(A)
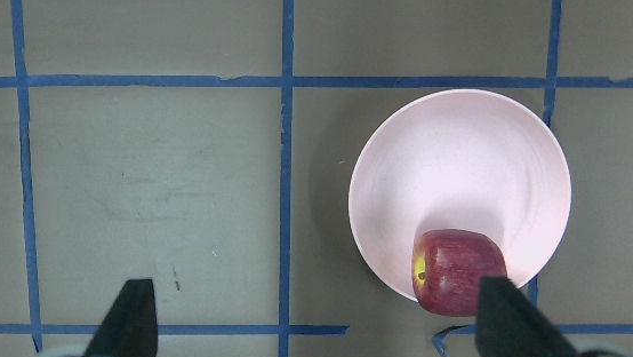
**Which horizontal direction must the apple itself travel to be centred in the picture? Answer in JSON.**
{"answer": "left"}

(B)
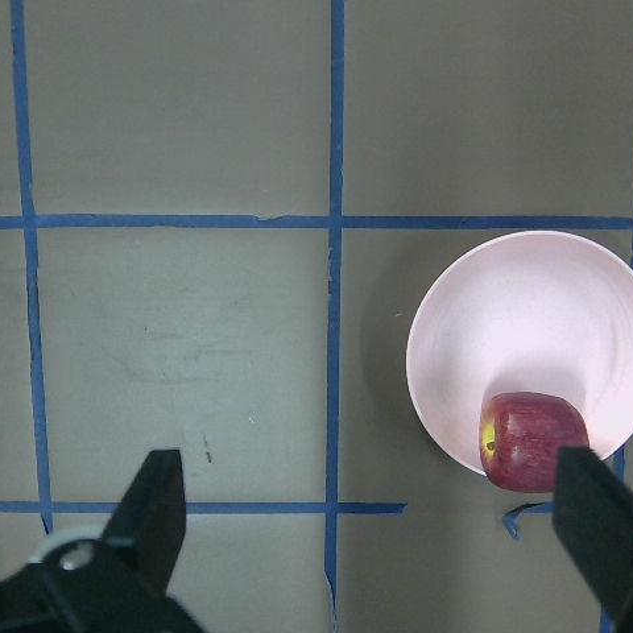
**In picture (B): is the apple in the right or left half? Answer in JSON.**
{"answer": "right"}

